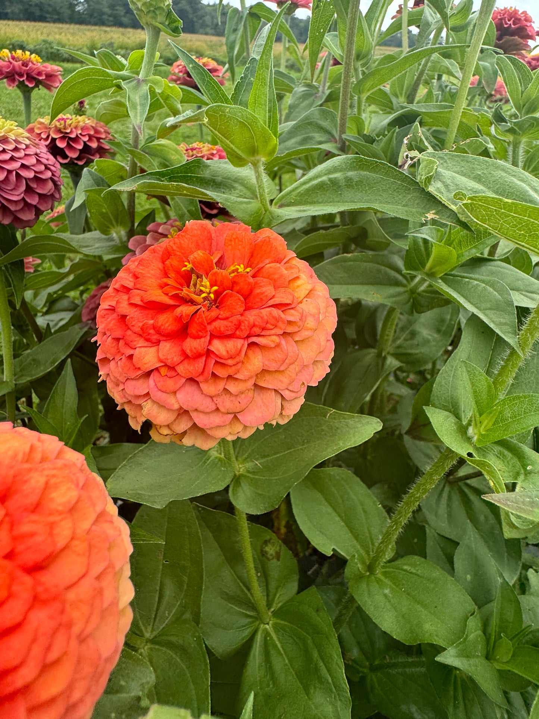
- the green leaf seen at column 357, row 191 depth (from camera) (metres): 0.314
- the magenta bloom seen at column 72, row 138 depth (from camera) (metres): 0.470
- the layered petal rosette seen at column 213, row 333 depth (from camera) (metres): 0.273
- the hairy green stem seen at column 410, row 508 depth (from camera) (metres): 0.321
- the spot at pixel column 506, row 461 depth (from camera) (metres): 0.299
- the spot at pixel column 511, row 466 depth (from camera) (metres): 0.297
